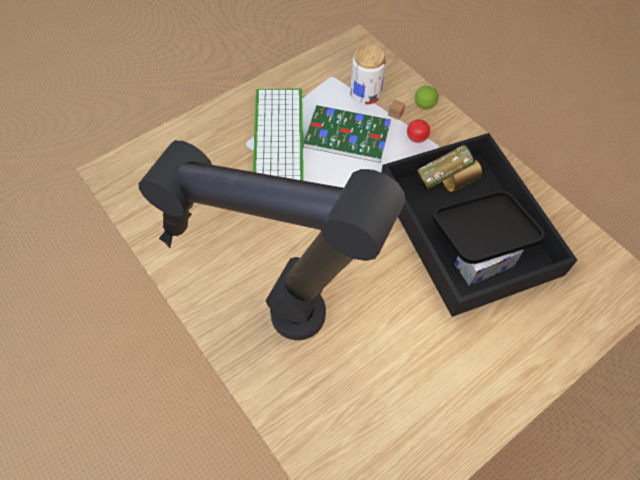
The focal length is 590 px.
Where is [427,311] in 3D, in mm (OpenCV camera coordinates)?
(243, 161, 1328)

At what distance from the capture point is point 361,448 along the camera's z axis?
117.1 centimetres

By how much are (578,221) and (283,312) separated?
787 mm

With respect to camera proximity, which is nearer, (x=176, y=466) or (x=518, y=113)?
(x=176, y=466)

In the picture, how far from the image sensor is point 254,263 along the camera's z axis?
138.5 centimetres

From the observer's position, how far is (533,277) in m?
1.302

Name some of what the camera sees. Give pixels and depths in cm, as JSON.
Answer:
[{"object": "tray", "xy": [487, 227], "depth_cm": 135.6}, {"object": "jar", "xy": [367, 74], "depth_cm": 155.1}]

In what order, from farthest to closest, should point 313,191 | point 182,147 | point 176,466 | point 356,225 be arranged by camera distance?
point 176,466
point 182,147
point 313,191
point 356,225

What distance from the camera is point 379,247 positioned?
838 mm

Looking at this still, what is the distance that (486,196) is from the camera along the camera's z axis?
1415mm

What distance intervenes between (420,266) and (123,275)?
1180 millimetres

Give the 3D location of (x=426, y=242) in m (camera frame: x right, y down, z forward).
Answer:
(0.242, 0.006, 1.334)

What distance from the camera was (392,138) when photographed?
1.591m

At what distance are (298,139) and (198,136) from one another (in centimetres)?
27.1

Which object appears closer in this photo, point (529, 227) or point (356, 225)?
point (356, 225)

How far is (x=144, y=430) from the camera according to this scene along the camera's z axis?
5.977ft

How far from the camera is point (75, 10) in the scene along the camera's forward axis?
2.839 meters

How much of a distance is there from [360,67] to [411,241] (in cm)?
48.8
